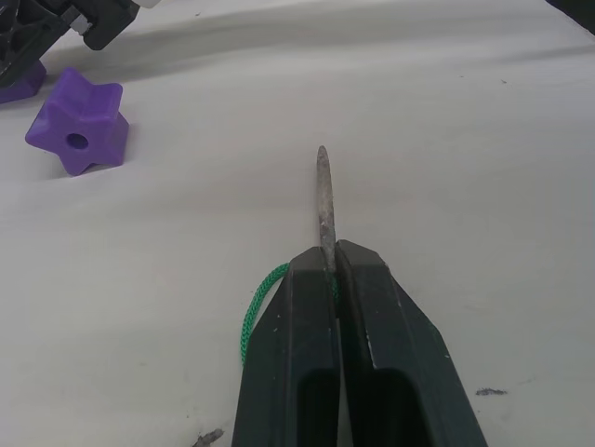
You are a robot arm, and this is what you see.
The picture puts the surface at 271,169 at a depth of 135mm.
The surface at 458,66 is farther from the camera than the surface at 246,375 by 105mm.
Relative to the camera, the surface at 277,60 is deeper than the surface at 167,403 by 106mm.
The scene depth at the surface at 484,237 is 104mm.
